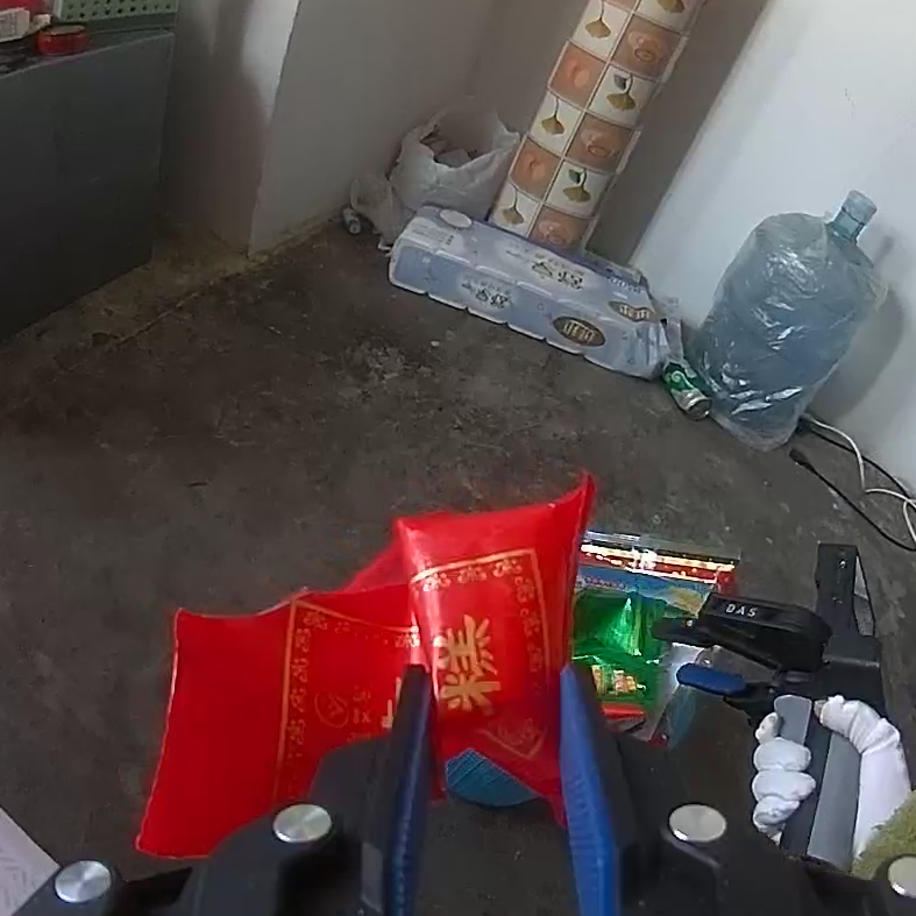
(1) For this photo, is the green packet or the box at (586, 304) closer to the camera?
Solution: the green packet
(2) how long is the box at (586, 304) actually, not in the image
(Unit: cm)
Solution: 49.6 centimeters
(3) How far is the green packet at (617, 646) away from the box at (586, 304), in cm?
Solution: 76.7 centimeters
